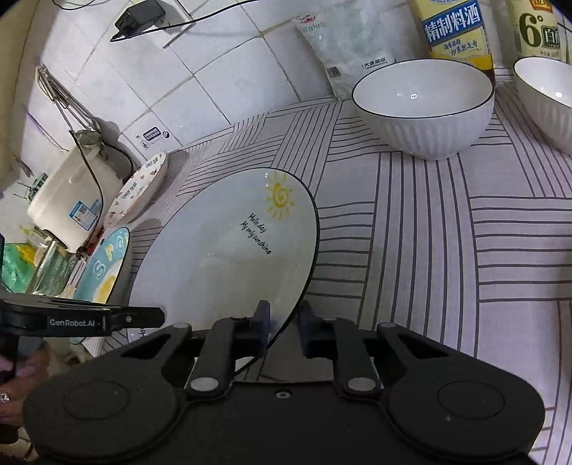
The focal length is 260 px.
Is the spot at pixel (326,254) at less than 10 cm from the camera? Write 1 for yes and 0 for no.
0
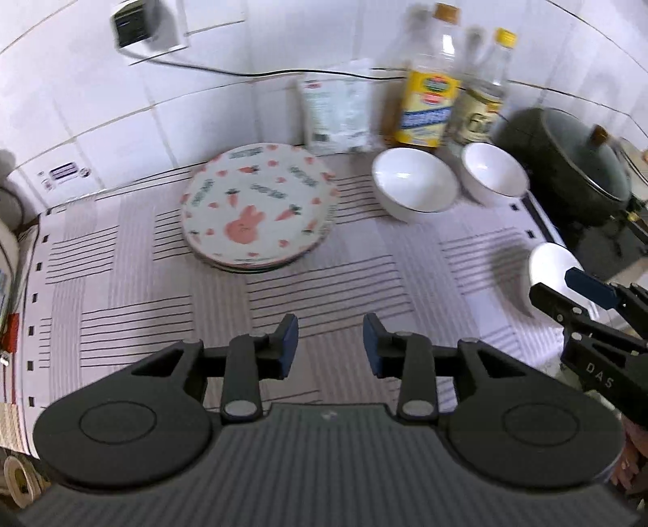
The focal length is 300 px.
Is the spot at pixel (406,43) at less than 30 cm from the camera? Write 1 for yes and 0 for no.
0
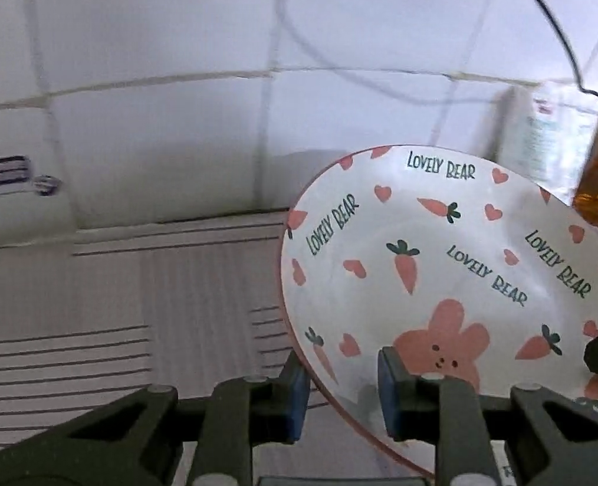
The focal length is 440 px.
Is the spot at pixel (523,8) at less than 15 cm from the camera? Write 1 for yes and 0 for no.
0
